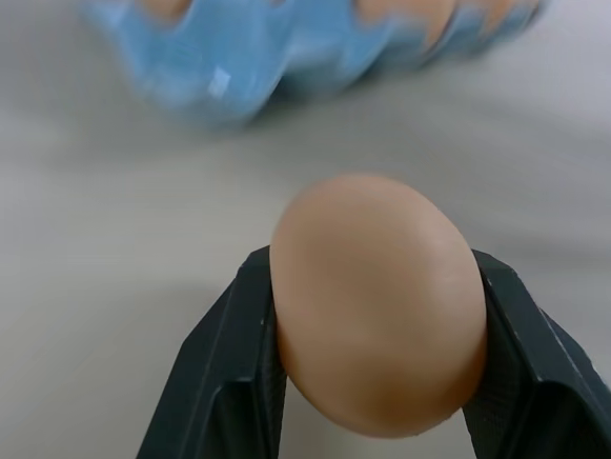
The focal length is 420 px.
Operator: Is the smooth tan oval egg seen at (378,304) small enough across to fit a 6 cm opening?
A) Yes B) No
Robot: A) Yes
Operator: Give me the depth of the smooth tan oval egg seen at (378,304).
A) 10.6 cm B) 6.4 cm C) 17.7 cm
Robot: B) 6.4 cm
